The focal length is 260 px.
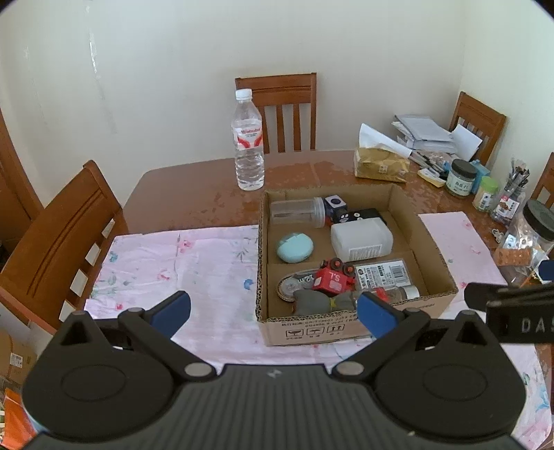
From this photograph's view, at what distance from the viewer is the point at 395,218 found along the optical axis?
449 millimetres

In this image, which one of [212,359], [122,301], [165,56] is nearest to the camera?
[212,359]

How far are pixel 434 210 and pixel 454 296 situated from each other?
295 mm

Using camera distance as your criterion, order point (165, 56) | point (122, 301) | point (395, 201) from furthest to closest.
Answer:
point (165, 56), point (395, 201), point (122, 301)

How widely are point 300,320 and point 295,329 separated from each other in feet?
0.077

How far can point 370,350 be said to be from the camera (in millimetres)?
68

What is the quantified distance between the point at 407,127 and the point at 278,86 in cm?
68.1

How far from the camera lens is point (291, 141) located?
1275 millimetres

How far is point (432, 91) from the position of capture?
1.129 metres

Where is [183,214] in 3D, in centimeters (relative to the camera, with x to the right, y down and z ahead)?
(-19.4, -4.0, 52.9)

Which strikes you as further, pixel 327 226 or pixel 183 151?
pixel 183 151

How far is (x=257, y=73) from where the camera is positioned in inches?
42.34

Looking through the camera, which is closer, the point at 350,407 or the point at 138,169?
the point at 350,407

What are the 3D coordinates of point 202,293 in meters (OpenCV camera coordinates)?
(-0.110, 0.092, 0.377)

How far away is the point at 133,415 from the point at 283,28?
1.330 metres

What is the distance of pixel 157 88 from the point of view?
1056 mm

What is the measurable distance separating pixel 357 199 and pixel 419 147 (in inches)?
34.69

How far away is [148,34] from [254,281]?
4.159ft

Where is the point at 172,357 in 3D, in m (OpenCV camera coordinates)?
(-0.029, 0.036, 0.064)

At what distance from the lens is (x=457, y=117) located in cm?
113.2

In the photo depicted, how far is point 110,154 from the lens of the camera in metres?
1.254

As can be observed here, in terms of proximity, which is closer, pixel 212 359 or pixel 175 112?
pixel 212 359

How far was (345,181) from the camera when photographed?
22.99 inches
